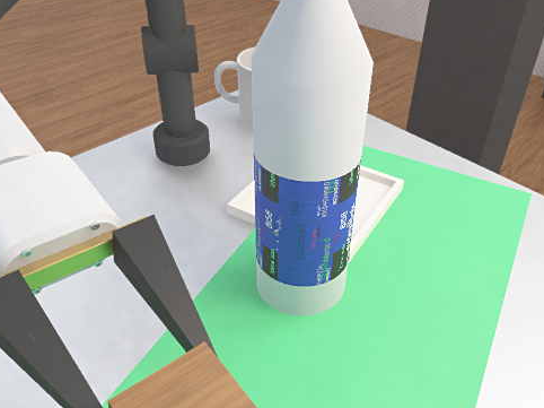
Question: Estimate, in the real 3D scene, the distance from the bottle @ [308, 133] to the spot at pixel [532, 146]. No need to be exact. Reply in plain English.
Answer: Around 2405 mm.

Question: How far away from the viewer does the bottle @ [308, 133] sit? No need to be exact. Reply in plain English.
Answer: Looks like 385 mm.

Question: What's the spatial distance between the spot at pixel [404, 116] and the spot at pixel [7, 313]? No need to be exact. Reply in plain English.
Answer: Approximately 2580 mm.

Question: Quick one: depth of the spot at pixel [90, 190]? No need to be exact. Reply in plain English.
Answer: Maybe 306 mm.

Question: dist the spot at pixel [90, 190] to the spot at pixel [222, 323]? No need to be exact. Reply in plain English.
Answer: About 233 mm apart.

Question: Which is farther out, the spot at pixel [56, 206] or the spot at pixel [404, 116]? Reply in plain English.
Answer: The spot at pixel [404, 116] is further away.

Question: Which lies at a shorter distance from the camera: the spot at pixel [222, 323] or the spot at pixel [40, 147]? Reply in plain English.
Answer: Should be the spot at pixel [40, 147].

